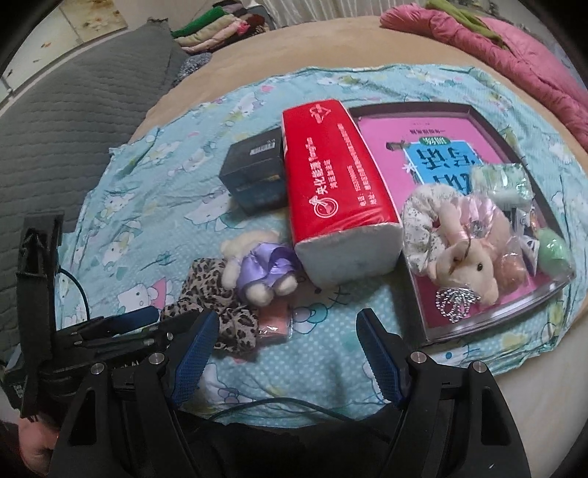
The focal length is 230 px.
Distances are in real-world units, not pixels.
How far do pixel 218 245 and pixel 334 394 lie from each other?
20.8 cm

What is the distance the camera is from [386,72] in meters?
0.369

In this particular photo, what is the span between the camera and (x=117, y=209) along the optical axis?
1.314 feet

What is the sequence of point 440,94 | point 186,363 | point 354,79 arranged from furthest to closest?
point 354,79, point 440,94, point 186,363

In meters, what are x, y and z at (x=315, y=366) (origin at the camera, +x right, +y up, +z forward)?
(0.022, -0.099, 0.177)

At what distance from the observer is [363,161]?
0.507ft

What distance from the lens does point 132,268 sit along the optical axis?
0.296 meters

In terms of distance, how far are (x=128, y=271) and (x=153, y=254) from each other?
2.37 inches

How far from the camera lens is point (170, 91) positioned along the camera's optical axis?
0.794 m

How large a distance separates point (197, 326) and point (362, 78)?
1.730 ft

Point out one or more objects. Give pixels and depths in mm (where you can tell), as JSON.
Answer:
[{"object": "bear", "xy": [257, 265], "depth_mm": 170}, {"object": "dark box", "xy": [254, 180], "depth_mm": 240}, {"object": "small pink packet", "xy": [273, 325], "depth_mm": 183}, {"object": "floral scrunchie", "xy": [419, 224], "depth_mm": 173}, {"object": "grey-rimmed tray", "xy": [488, 316]}, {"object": "leopard cloth", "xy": [217, 305]}]

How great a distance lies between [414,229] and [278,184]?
15.0 centimetres

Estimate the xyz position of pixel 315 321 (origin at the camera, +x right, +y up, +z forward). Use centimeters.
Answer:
(2.2, -6.2, 19.4)

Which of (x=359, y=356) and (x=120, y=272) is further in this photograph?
(x=120, y=272)

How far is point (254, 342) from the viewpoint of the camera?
0.540 feet

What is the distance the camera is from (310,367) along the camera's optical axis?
0.178m

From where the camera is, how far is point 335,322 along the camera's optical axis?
189 millimetres

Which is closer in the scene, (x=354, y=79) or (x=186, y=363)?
(x=186, y=363)
